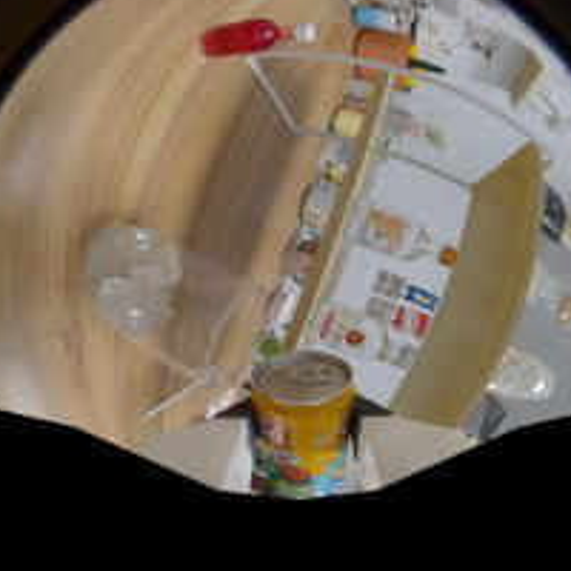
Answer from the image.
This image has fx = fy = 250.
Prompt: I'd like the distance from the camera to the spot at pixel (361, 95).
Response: About 52.3 centimeters

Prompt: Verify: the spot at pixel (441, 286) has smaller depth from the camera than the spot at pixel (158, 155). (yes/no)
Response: No

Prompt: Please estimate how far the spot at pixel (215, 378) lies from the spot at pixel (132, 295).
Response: About 6.6 centimeters

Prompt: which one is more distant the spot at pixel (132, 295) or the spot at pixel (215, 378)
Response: The spot at pixel (215, 378)

